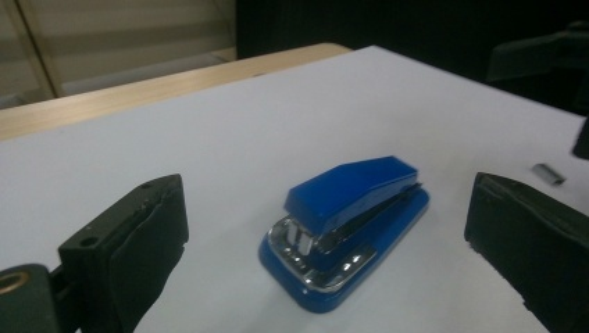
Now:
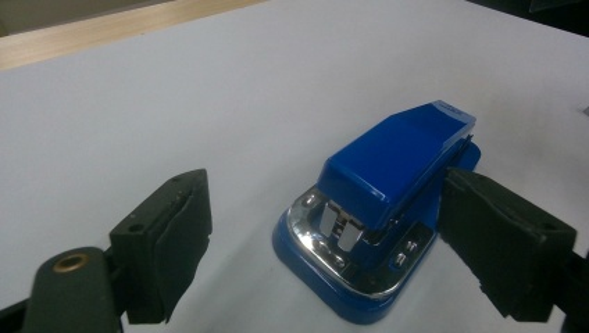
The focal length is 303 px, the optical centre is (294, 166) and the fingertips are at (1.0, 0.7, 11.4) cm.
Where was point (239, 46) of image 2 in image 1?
[250, 108]
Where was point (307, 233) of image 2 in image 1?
[281, 244]
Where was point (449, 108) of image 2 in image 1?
[396, 162]
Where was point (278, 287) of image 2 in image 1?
[258, 283]
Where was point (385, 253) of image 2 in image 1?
[336, 261]
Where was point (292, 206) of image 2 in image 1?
[273, 226]
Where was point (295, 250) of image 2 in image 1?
[271, 256]
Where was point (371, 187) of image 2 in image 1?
[313, 207]
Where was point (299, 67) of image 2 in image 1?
[296, 126]
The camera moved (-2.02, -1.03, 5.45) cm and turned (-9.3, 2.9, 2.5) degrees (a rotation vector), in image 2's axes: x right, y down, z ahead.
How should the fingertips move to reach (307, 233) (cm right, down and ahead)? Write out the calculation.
Same point in image 1: (281, 244)
Lens distortion: small
With the camera's turn undone = (281, 244) rotated by (9.3, -2.9, -2.5) degrees = (268, 194)
Parallax in x = 268 - 307 = -39 px
Pixels from centre = 268 - 294 = -26 px
Depth = (focal length * move right - pixels from centre * move ahead) / parallax = (303 * (-2.02) - (-26) * 5.45) / (-39) = (-612.06 - (-141.7)) / (-39) = -470.36 / (-39) = 12.1 cm
Right of the camera = (x - centre x) * depth / focal length = (307 - 294) * 12.1 / 303 = 0.5 cm
Down from the camera = (y - centre y) * depth / focal length = (233 - 166) * 12.1 / 303 = 2.7 cm
From the fingertips = (right, down, depth) - fingertips = (0.5, 2.7, 12.1) - (1.0, 0.7, 11.4) = (-0.5, 2.0, 0.7) cm
Between the fingers? no
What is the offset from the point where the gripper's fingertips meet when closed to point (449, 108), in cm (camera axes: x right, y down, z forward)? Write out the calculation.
Same point in image 1: (396, 162)
Lens distortion: small
With the camera's turn undone = (396, 162) rotated by (9.3, -2.9, -2.5) degrees = (379, 109)
Parallax in x = 379 - 449 = -70 px
Pixels from centre = 379 - 294 = 85 px
Depth = (focal length * move right - pixels from centre * move ahead) / parallax = (303 * (-2.02) - 85 * 5.45) / (-70) = (-612.06 - 463.25) / (-70) = -1075.31 / (-70) = 15.4 cm
Right of the camera = (x - centre x) * depth / focal length = (449 - 294) * 15.4 / 303 = 7.9 cm
Down from the camera = (y - centre y) * depth / focal length = (108 - 166) * 15.4 / 303 = -2.9 cm
From the fingertips = (right, down, depth) - fingertips = (7.9, -2.9, 15.4) - (1.0, 0.7, 11.4) = (6.9, -3.6, 4.0) cm
Between the fingers? no
